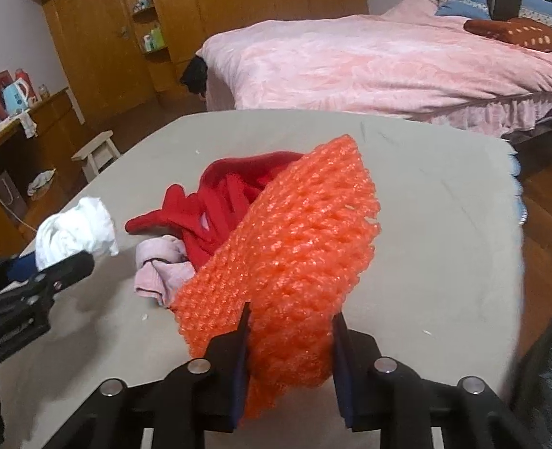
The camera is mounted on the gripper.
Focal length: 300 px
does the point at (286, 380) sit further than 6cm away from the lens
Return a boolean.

True

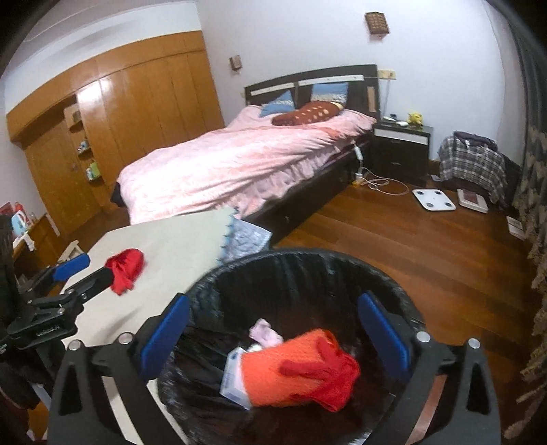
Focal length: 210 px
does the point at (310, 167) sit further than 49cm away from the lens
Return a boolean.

True

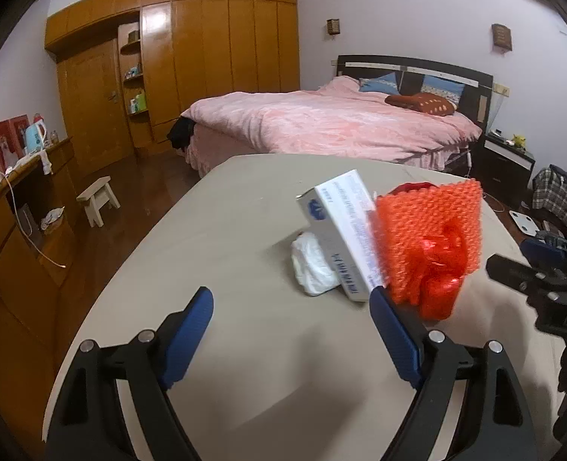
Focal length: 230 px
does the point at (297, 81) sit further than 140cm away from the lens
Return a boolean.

True

